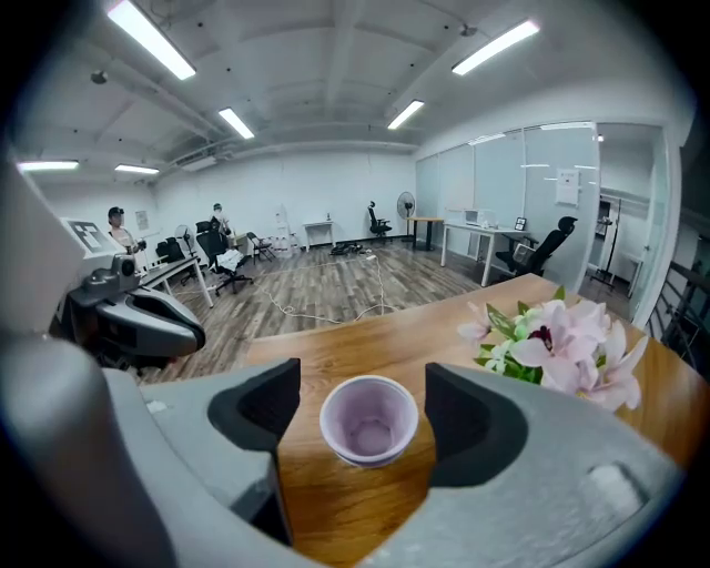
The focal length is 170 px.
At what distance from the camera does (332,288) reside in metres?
2.330

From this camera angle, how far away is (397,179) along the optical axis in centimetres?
464.2

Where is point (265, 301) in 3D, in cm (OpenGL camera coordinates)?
(-127.9, -28.7, -212.4)

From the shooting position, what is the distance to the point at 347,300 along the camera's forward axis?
203.4 centimetres

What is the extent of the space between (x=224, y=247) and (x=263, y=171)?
2761mm

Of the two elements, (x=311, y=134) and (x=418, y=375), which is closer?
(x=418, y=375)

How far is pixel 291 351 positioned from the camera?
315 mm

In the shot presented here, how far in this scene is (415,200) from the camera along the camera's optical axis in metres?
4.910

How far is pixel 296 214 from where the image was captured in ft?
14.493

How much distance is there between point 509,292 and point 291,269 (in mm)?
3420

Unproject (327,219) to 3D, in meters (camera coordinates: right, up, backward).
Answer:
(-0.895, 1.770, -4.637)

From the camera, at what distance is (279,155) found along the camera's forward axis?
3.799 m

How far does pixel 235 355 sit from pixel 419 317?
1.611m

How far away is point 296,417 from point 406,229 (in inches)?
219.27

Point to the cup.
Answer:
(371, 418)

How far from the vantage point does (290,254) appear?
4.267 meters

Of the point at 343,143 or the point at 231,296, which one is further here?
the point at 343,143
